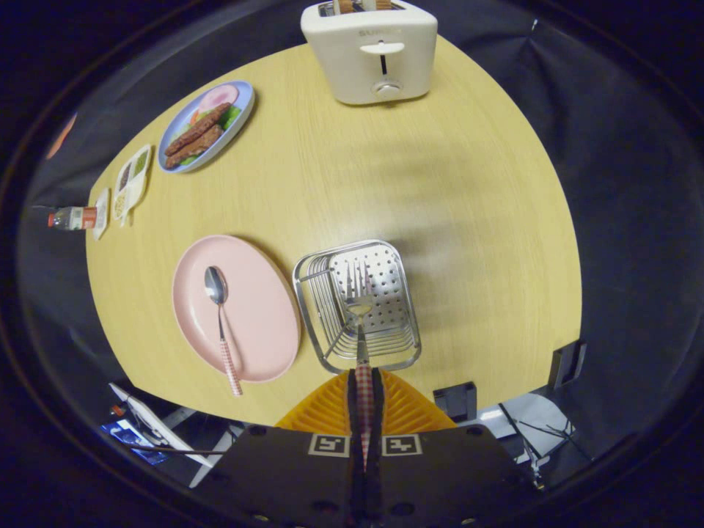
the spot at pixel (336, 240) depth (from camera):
26 centimetres
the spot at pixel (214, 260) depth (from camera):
27 centimetres
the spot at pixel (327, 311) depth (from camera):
26 centimetres
